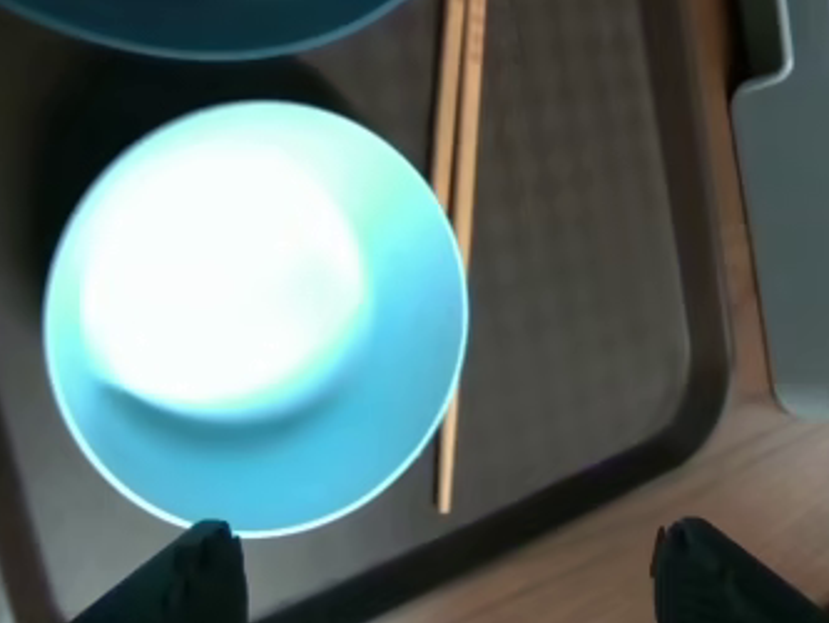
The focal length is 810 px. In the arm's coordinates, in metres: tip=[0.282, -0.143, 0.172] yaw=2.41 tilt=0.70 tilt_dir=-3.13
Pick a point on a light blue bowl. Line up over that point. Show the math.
Light blue bowl: pixel (257, 285)
Going straight down, the gripper lands at: (140, 382)
Offset right in the image: about 0.037 m
Offset up in the image: about 0.029 m
Image right, in the arm's axes = (cos(yaw), sin(yaw)) = (cos(2.41), sin(2.41)) = (-0.744, 0.668)
Image up, in the arm's axes = (-sin(yaw), cos(yaw)) = (-0.668, -0.744)
Move = offset right * image right + offset up * image up = 0.037 * (-0.744, 0.668) + 0.029 * (-0.668, -0.744) = (-0.047, 0.003) m
Target = tip + move = (0.282, -0.143) + (-0.047, 0.003) = (0.235, -0.140) m
Distance to move = sqrt((-0.047)^2 + 0.003^2) = 0.047 m
Lined up already (within 0.02 m)? 0.047 >= 0.02, so no
